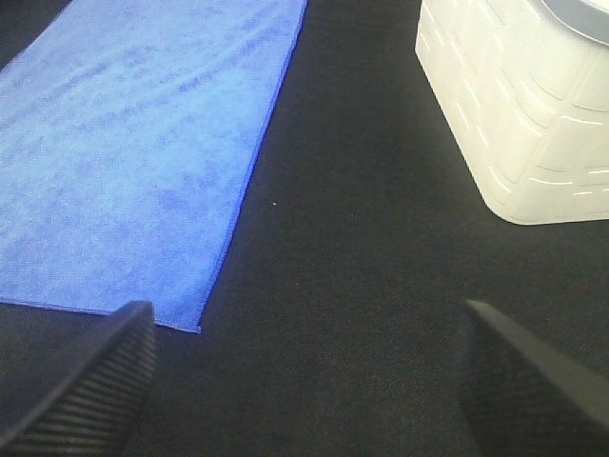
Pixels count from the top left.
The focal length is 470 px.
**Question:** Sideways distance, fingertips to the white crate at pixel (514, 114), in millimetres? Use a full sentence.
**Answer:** The left/right gap between the gripper fingers and the white crate at pixel (514, 114) measures 174 mm to the right.

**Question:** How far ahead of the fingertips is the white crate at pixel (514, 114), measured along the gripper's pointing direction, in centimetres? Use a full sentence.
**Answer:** Along the gripper's pointing direction, the white crate at pixel (514, 114) lies ahead of the fingertips by 28.3 cm.

